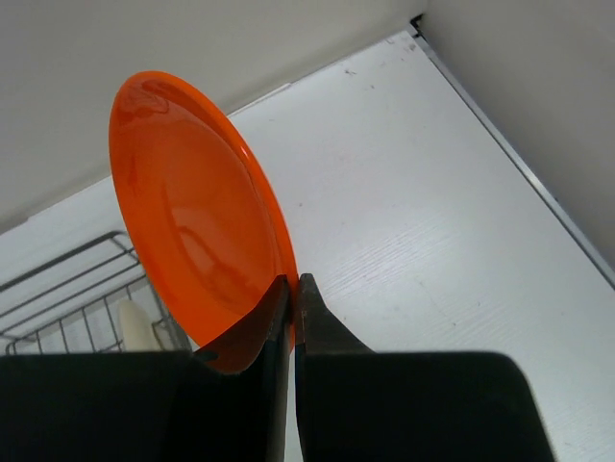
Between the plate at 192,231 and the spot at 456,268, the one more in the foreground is the plate at 192,231.
